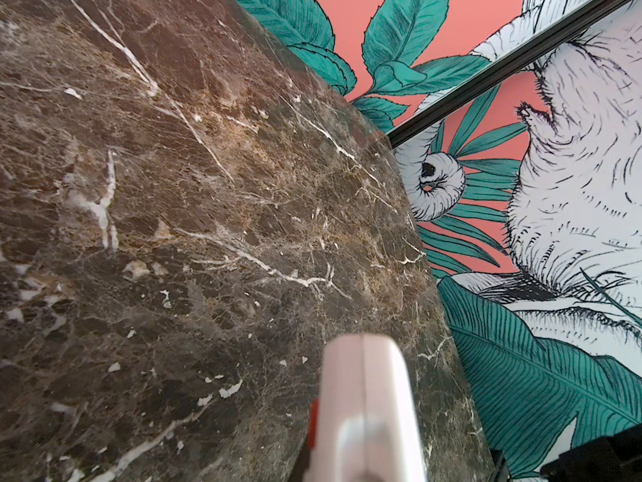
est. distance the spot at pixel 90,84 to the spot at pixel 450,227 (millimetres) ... 708
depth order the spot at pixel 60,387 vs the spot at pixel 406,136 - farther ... spot at pixel 406,136
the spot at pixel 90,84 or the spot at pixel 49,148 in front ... spot at pixel 49,148
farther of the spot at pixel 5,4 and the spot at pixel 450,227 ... spot at pixel 450,227
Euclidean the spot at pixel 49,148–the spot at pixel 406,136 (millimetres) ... 781
